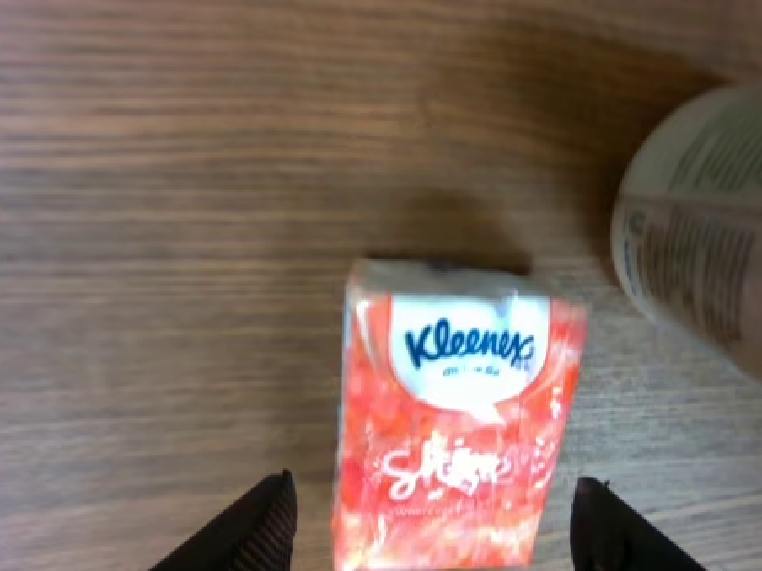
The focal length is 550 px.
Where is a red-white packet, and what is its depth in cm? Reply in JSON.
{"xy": [462, 337], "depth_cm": 11.1}
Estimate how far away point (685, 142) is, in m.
0.117
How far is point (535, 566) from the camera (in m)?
0.184
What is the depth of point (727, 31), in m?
0.138
